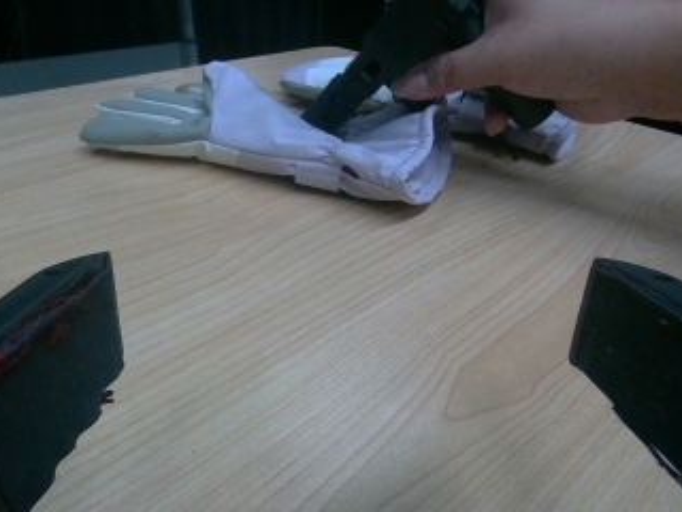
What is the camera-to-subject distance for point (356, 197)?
0.918 feet

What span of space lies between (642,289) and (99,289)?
9.1cm

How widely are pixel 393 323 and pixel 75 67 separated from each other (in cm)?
91.4

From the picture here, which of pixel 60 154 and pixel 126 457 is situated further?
pixel 60 154

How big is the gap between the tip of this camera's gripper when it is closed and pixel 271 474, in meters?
0.064

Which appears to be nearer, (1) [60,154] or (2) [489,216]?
(2) [489,216]

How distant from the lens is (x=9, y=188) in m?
0.265

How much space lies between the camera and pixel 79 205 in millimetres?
253

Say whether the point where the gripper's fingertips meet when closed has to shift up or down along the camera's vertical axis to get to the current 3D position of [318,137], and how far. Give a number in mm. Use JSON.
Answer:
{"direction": "up", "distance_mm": 76}

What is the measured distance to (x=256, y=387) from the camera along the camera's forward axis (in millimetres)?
160

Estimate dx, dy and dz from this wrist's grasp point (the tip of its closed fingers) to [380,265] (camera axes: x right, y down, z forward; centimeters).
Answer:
(1.8, -0.3, 11.1)

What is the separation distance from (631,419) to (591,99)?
210 millimetres

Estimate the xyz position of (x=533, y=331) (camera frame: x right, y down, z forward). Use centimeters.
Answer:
(7.7, 3.1, 19.4)

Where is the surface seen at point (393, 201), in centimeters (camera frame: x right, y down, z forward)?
(3.0, -3.2, 27.8)

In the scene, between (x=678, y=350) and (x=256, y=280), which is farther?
(x=256, y=280)

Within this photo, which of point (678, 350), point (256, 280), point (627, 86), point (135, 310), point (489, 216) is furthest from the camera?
point (489, 216)

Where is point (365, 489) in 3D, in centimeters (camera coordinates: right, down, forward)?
(0.7, 6.7, 13.3)

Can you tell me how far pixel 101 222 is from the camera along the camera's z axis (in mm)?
239

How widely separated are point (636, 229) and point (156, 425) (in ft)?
0.857

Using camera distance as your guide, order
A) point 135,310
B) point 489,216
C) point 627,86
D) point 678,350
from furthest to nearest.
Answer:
1. point 489,216
2. point 627,86
3. point 135,310
4. point 678,350

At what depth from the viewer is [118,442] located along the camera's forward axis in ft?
0.450

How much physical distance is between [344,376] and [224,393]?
0.043 metres

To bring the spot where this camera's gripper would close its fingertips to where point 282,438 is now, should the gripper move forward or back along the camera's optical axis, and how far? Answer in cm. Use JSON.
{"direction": "forward", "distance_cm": 3.0}

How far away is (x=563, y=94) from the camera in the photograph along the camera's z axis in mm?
246

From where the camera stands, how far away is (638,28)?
21.8cm

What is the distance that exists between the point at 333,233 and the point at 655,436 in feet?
0.594

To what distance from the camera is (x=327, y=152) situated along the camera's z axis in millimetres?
261
